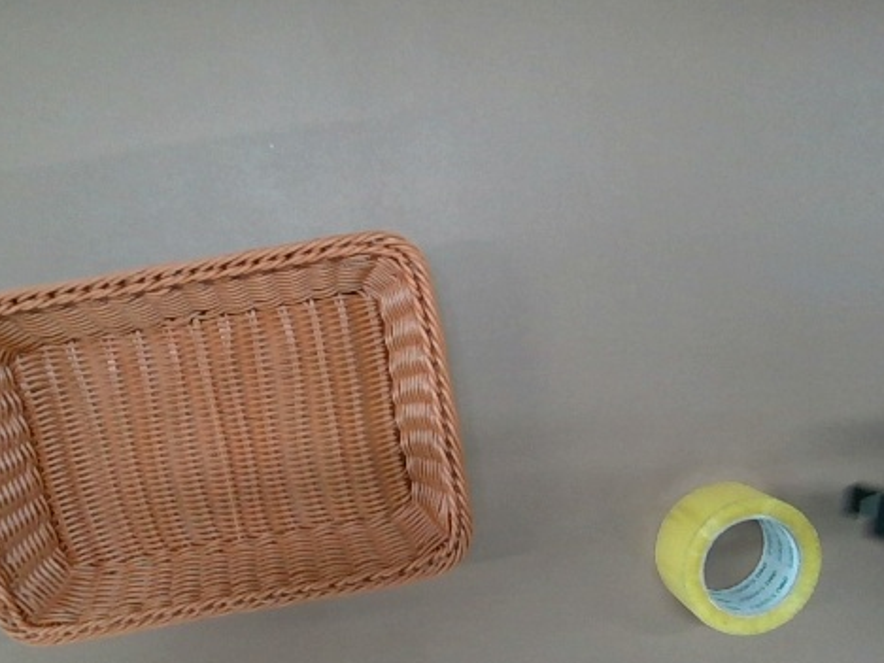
### Which way should the camera pan to push the tape out of the frame as quickly as possible: right or left?
left

### Which would be less likely to stick out past the edges of a small coaster if placed on it, the brown basket at pixel (x=212, y=437) or the tape?
the tape

### In a largest-first ranking, would it be wrong to place the tape behind the brown basket at pixel (x=212, y=437)?
no

